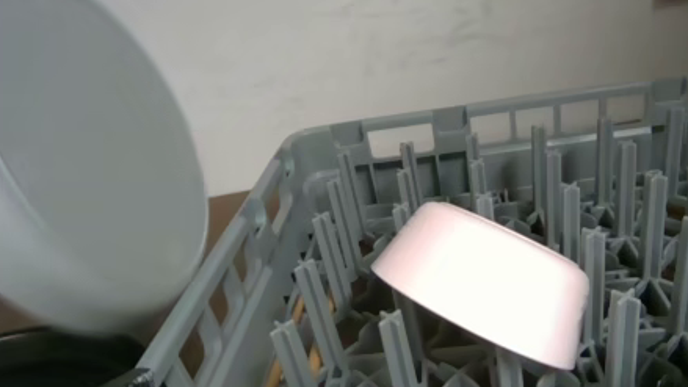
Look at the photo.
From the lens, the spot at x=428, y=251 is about 24.9 centimeters away.
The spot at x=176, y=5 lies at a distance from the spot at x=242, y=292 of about 37.2 centimeters.
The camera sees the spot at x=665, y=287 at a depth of 31.1 centimeters.
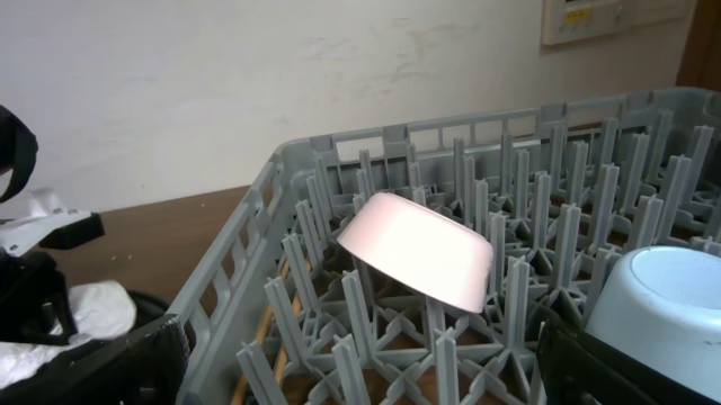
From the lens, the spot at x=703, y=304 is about 15.7 centimeters away.
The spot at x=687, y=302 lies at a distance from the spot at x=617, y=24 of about 56.2 centimeters.
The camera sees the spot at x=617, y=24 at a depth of 55.0 centimeters.
